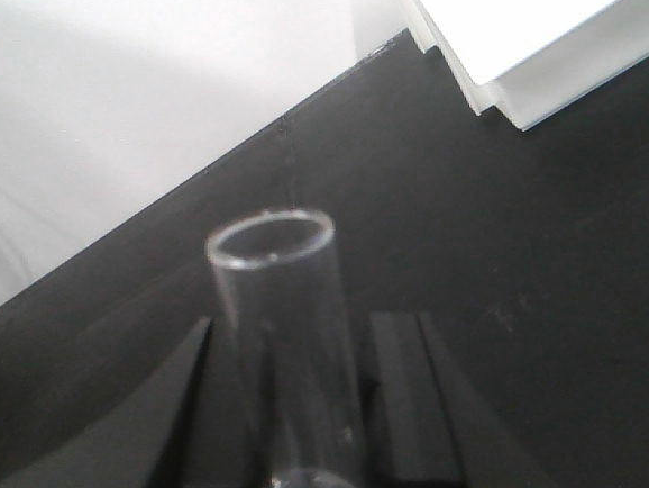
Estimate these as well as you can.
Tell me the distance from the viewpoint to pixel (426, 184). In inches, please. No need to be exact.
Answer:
14 inches.
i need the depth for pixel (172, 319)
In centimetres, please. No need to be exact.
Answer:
43 centimetres.
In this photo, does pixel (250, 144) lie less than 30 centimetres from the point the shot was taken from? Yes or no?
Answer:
No.
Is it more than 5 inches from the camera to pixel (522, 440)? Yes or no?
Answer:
Yes.
